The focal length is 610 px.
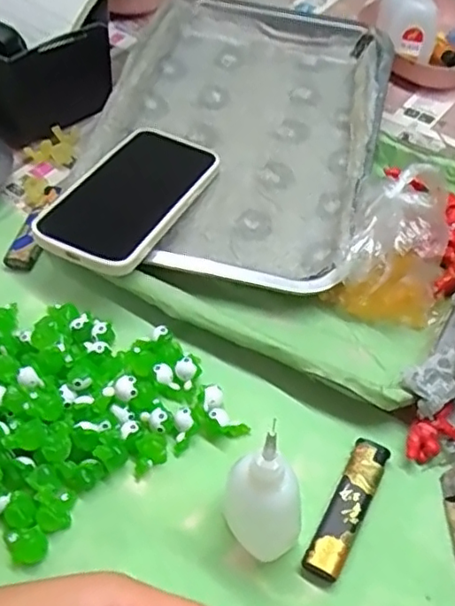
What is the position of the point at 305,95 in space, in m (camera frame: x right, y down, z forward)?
(0.070, -0.184, 0.547)

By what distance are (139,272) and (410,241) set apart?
0.17 m

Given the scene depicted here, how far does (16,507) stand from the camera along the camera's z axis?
319 mm

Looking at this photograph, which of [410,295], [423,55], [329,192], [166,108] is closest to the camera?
[410,295]

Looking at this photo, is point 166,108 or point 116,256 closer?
point 116,256

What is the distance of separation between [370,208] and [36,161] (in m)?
0.29

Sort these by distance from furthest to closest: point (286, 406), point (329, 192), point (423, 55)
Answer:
point (423, 55) > point (329, 192) > point (286, 406)

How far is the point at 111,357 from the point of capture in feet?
1.25

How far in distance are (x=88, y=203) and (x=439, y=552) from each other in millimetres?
309

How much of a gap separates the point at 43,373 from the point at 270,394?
134 mm

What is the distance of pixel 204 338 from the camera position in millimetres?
390

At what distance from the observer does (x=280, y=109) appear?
20.86 inches

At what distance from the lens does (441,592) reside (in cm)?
29.5

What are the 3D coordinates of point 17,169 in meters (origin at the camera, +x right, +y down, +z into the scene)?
(-0.177, -0.113, 0.530)

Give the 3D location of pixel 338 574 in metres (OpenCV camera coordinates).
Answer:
(0.055, 0.135, 0.296)

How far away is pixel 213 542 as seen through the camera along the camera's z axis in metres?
0.31

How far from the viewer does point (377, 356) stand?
15.09 inches

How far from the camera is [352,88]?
548 mm

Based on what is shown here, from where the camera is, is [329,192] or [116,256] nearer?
[116,256]

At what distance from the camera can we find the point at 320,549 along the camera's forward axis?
0.30 meters

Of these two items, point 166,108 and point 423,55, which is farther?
point 423,55

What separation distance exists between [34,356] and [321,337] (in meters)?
0.18

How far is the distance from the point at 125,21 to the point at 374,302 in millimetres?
488
